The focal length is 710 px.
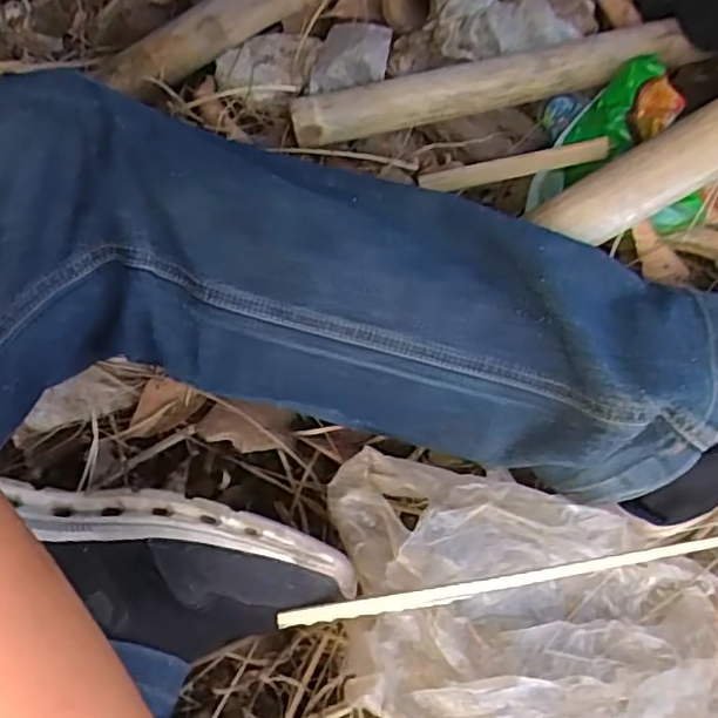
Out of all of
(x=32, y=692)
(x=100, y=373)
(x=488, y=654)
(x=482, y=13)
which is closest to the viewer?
(x=32, y=692)

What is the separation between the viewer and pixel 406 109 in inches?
22.44

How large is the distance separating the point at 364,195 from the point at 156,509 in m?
0.228

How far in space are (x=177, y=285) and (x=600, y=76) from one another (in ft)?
1.460

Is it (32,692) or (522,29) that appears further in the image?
(522,29)

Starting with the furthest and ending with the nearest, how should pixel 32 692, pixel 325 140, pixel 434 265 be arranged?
pixel 325 140 → pixel 434 265 → pixel 32 692

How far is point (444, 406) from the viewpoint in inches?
16.11

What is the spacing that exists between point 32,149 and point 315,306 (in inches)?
6.28

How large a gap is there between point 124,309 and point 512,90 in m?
0.385

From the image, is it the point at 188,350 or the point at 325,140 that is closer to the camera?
the point at 188,350

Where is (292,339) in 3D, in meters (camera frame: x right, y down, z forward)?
(-0.036, -0.011, 0.384)

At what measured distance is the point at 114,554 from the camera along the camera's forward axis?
365 mm

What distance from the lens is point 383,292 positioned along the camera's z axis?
1.266ft

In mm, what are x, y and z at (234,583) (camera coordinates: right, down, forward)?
(-63, 112, 354)

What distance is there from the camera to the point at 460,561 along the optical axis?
0.396m

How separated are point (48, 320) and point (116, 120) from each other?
0.111m

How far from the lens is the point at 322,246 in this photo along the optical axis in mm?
384

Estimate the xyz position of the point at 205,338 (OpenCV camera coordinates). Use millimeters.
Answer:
(-84, -11, 386)

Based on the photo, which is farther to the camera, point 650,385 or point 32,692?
point 650,385

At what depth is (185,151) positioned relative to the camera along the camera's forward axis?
0.387 m

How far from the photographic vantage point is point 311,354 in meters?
0.387

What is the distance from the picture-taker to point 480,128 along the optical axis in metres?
0.622

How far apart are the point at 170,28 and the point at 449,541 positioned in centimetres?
49.9
